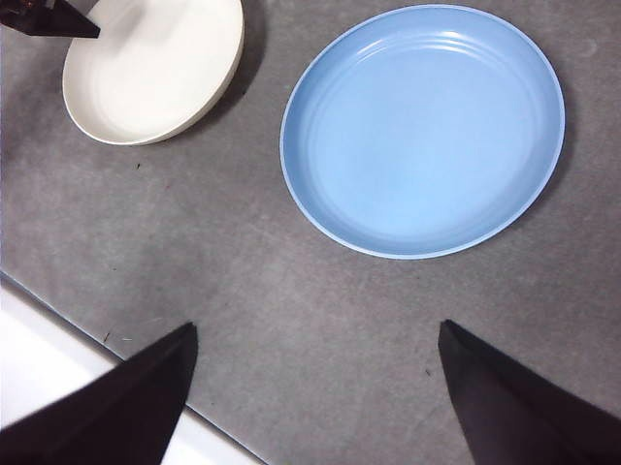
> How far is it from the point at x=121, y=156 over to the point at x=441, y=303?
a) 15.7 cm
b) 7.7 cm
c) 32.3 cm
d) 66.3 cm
c
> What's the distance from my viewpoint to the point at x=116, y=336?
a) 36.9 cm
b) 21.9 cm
a
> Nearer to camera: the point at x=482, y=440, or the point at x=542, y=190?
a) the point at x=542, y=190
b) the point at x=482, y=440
b
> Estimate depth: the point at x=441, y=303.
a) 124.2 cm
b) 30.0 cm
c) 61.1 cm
b
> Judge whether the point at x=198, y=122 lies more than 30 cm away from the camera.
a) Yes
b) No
a
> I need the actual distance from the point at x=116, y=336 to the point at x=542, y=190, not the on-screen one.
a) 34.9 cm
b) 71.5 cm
a
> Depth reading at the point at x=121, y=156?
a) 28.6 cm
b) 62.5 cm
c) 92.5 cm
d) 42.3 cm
d
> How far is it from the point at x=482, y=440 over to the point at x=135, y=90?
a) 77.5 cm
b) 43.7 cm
b
